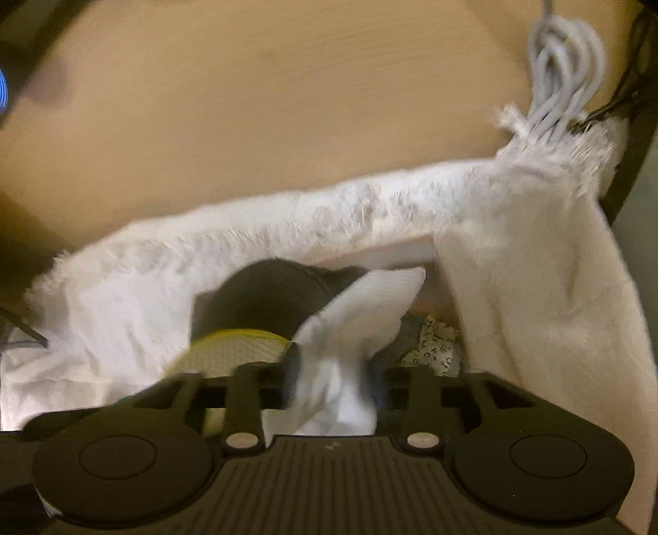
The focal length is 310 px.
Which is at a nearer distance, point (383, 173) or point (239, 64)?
point (239, 64)

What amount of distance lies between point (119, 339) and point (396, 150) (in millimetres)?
352

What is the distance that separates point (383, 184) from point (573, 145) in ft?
0.49

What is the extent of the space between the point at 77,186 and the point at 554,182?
1.361ft

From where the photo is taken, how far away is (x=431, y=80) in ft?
0.51

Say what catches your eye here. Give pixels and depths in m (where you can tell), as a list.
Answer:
- bench (288, 103): 0.175 m
- white fringed cloth (535, 268): 0.198 m
- disc (235, 350)
- white glove (354, 329)
- coiled white cable (564, 70)

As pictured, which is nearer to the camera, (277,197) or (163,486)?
(163,486)

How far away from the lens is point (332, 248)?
22.8 cm

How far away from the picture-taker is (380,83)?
161mm

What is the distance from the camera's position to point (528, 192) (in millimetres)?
178

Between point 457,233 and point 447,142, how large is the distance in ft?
0.22

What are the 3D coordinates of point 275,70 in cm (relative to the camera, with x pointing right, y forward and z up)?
(-3.5, 15.4, 12.6)

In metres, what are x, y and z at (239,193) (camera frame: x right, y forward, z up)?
(-0.078, 0.240, 0.069)

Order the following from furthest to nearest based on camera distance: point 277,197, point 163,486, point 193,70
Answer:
point 277,197, point 193,70, point 163,486

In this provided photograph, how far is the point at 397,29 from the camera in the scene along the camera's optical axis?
129 millimetres

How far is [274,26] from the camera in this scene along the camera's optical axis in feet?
0.42

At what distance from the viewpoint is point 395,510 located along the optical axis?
3.9 centimetres

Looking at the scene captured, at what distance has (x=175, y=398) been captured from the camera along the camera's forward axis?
2.70 inches
